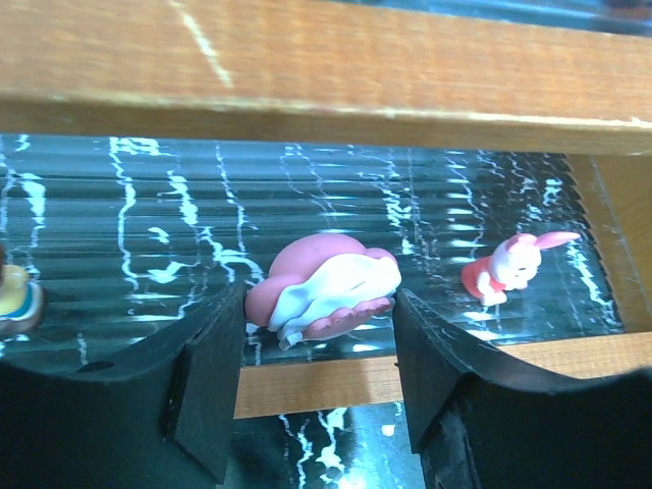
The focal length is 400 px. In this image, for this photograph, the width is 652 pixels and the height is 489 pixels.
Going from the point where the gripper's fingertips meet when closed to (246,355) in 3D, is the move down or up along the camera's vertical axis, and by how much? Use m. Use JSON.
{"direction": "down", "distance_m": 0.032}

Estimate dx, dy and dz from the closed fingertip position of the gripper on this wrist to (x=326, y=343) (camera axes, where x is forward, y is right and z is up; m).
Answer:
(0.050, 0.001, -0.029)

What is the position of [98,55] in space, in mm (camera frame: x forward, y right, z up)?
(49, -29, 24)

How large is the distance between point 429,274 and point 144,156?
171 mm

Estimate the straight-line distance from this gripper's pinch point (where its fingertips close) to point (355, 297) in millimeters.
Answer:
19

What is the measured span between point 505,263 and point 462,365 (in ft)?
0.348

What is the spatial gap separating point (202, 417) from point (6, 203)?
0.574 feet

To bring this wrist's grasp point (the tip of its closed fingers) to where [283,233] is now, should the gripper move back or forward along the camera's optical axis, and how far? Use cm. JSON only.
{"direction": "forward", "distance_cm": 6.7}

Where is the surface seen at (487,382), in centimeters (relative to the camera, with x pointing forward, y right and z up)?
(6.6, 2.7, -2.2)

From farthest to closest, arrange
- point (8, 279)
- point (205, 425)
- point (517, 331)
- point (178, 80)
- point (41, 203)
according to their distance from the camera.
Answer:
point (517, 331)
point (41, 203)
point (8, 279)
point (205, 425)
point (178, 80)

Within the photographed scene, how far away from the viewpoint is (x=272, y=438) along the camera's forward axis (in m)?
0.179

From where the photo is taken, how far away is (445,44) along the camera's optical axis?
0.062 metres

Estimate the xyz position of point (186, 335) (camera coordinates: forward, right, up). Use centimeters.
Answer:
(9.4, -3.3, -2.1)

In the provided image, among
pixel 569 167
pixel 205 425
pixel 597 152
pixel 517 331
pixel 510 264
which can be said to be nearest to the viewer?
pixel 597 152

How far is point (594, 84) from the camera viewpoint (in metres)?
0.066

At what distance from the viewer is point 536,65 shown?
65 millimetres

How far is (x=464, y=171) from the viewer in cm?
25.5

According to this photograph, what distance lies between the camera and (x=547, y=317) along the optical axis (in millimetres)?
229

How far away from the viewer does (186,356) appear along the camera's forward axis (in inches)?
3.24

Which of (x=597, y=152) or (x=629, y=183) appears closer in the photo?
(x=597, y=152)

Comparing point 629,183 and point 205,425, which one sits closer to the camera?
point 205,425

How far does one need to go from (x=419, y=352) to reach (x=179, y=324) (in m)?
0.065

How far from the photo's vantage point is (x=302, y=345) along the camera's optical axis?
196mm

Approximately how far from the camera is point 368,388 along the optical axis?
172 millimetres

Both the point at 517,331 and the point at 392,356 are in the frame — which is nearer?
the point at 392,356
